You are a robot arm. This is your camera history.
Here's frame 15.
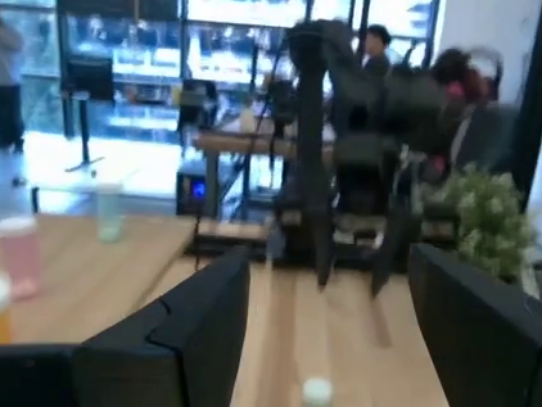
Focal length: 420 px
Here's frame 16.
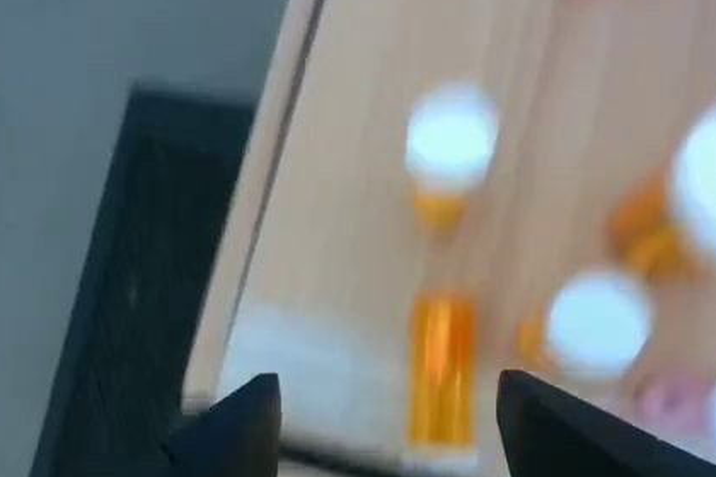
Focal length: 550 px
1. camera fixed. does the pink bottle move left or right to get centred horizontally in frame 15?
right
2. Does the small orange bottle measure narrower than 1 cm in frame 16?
no
